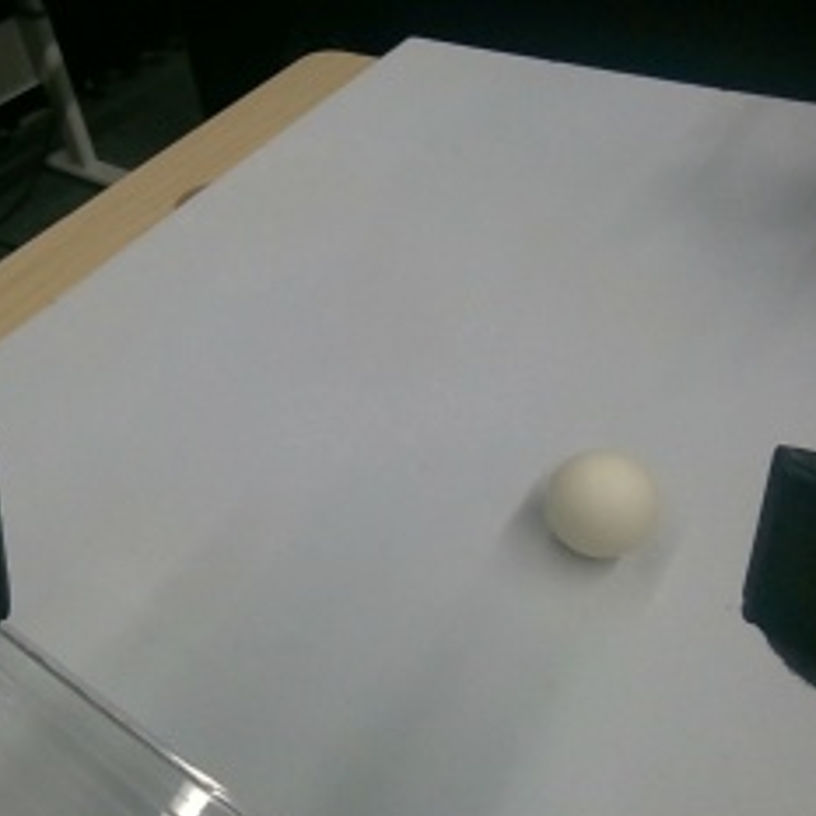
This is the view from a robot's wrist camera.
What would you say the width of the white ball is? 3.8 centimeters, roughly.
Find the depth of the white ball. Estimated at 27.0 centimeters.
